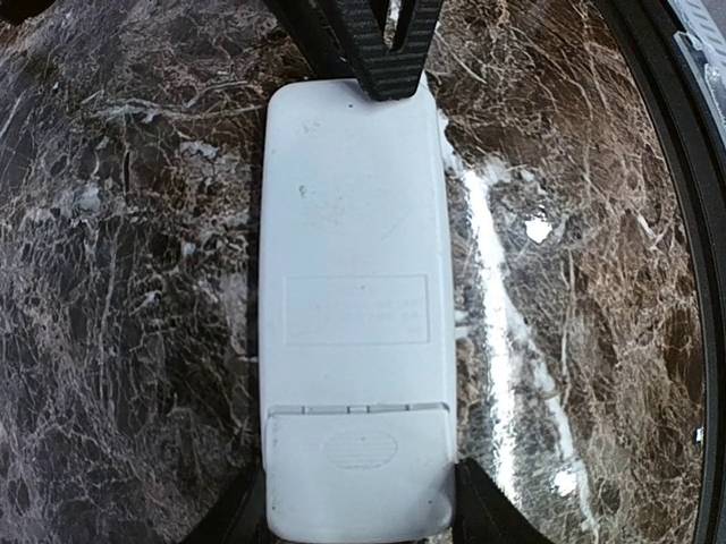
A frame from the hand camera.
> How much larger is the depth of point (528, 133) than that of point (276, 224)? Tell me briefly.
Something like 2.6 centimetres.
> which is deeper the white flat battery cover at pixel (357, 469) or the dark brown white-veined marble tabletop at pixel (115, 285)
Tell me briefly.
The dark brown white-veined marble tabletop, I'd say.
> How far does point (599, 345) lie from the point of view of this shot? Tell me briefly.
About 11.7 centimetres.
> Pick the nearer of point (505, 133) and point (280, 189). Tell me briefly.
Looks like point (280, 189).
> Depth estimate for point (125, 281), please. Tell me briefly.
Roughly 12.1 centimetres.
